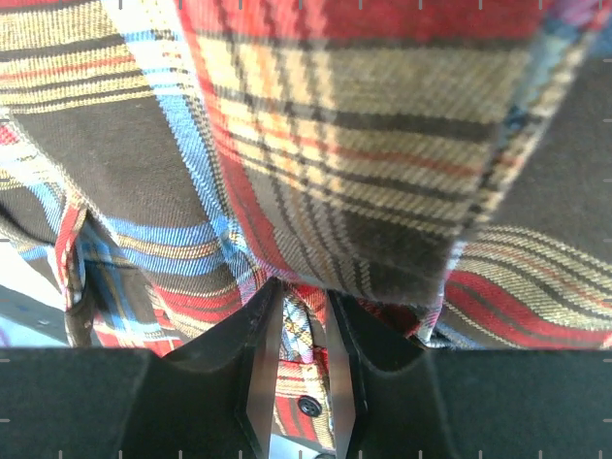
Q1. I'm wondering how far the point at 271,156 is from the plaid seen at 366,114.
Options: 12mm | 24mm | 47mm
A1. 24mm

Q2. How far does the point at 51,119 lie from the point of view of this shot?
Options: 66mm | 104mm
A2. 104mm

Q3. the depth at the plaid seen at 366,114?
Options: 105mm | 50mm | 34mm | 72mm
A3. 72mm

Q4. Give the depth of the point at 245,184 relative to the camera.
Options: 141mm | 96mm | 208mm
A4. 96mm

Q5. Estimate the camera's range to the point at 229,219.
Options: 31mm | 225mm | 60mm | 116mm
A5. 116mm

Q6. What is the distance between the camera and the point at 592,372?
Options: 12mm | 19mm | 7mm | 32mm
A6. 32mm

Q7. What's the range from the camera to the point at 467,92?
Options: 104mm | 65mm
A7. 65mm

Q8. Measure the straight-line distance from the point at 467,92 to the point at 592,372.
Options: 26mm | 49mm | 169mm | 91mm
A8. 49mm

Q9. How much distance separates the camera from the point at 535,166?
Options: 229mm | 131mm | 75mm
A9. 75mm

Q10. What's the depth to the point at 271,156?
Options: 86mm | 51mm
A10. 86mm

